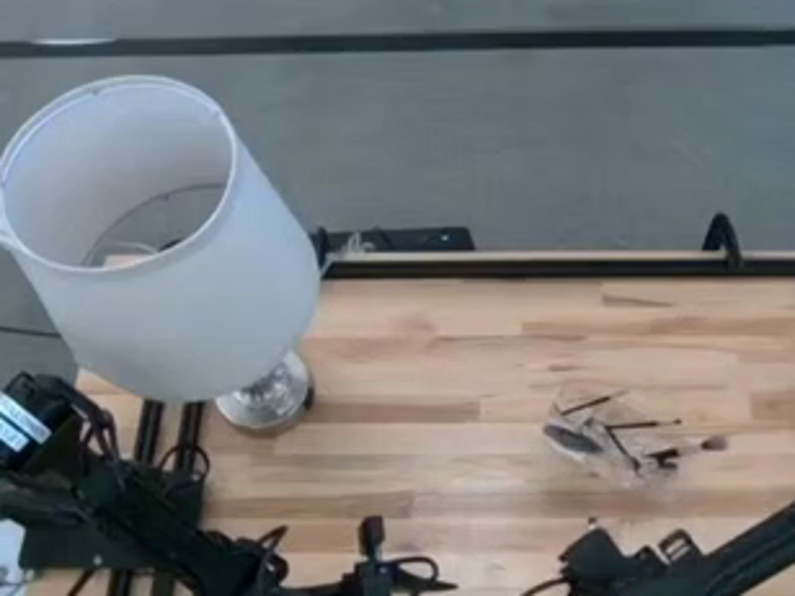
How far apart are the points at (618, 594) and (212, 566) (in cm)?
39.0
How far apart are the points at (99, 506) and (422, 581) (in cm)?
33.5
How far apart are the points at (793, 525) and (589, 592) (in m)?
0.23
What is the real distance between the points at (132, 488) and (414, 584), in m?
0.31
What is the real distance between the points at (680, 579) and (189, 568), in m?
0.45
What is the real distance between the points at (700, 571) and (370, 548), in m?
0.36
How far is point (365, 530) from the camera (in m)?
0.87
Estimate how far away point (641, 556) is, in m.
0.86
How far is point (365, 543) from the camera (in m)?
0.86
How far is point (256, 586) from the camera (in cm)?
79.8
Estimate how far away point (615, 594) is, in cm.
66.9
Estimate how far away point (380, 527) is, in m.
0.86
